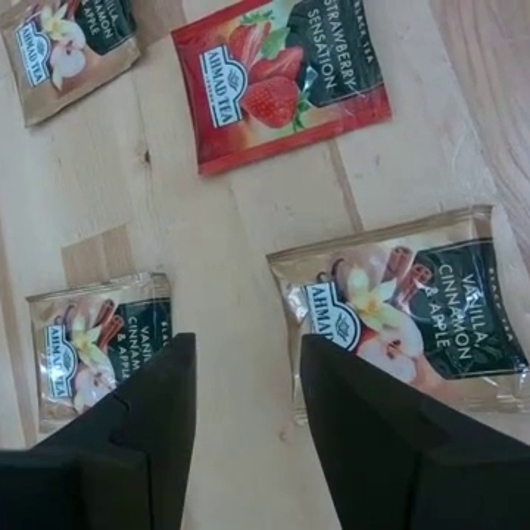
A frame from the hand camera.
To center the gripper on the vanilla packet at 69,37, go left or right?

left

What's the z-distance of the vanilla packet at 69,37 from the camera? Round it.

23 cm

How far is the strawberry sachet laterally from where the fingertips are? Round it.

2 cm to the right

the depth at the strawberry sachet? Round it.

18 cm

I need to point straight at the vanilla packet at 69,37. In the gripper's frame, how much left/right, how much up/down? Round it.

8 cm to the left and 8 cm up

